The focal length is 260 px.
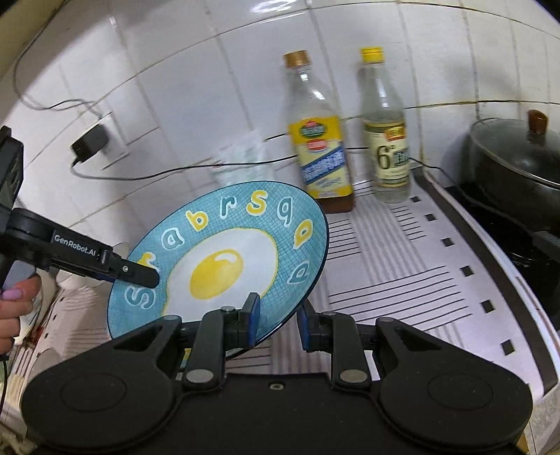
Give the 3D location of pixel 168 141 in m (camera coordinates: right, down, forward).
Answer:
(-0.190, -0.177, 0.405)

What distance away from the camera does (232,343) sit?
0.094 meters

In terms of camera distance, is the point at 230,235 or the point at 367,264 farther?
the point at 367,264

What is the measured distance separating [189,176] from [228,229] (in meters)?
0.268

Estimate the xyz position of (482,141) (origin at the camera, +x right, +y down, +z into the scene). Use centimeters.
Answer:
(30.7, -14.9, 27.4)

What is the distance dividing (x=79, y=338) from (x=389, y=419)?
0.520m

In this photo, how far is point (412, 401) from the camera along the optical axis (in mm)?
44

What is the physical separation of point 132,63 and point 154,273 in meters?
0.370

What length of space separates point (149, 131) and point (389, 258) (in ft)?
1.425

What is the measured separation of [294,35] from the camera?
0.306 metres

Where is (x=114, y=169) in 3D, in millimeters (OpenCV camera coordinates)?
(-317, -142, 426)

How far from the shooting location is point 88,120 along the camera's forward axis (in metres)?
0.357

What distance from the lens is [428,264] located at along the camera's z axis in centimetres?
28.0

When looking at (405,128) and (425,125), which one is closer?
(405,128)

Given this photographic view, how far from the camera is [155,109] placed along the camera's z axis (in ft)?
1.205

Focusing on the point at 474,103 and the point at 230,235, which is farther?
the point at 474,103

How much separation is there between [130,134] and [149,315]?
0.364 m

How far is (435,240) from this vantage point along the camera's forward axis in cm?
30.3

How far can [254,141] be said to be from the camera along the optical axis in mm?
392

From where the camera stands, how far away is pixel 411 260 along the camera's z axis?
29.3cm

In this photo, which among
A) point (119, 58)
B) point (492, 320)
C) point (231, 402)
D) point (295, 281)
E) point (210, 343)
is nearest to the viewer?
point (231, 402)

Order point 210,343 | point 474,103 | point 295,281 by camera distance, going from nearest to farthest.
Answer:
1. point 210,343
2. point 295,281
3. point 474,103

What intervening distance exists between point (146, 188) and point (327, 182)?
341 mm
